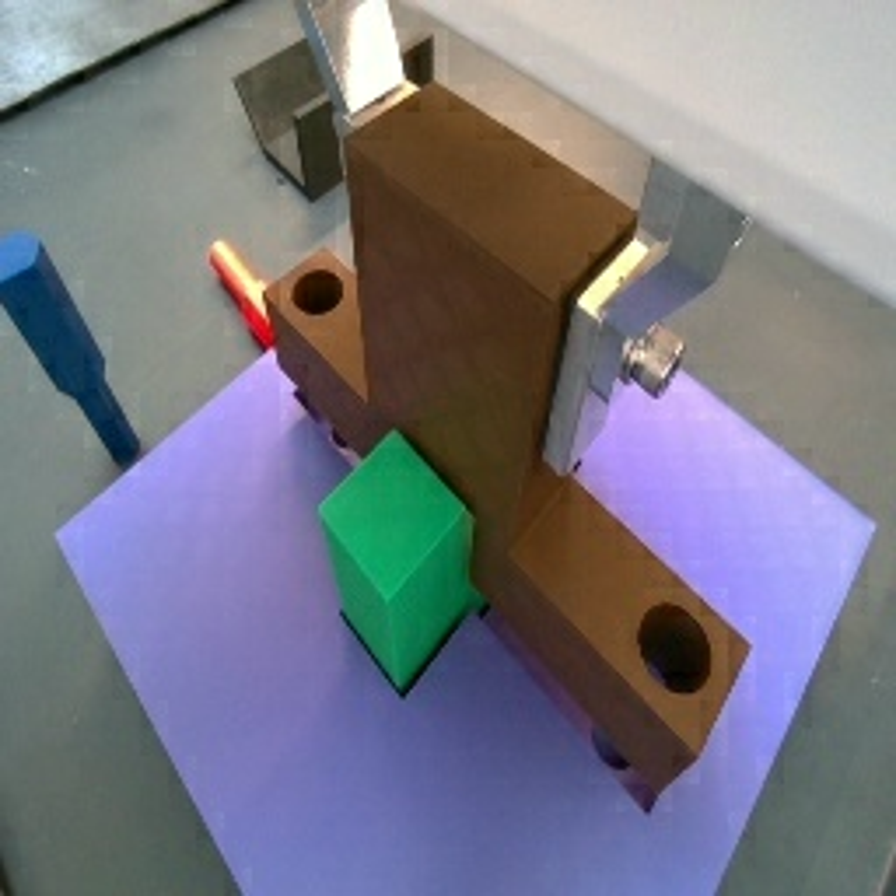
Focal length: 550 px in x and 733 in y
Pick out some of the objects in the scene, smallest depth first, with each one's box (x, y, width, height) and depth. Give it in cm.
- green block: [318, 434, 162, 256]; 15.2 cm
- purple square board: [60, 354, 815, 542]; 20.6 cm
- blue peg: [0, 231, 140, 235]; 21.7 cm
- red cylinder: [210, 242, 63, 108]; 33.1 cm
- dark metal channel bracket: [234, 38, 200, 162]; 41.0 cm

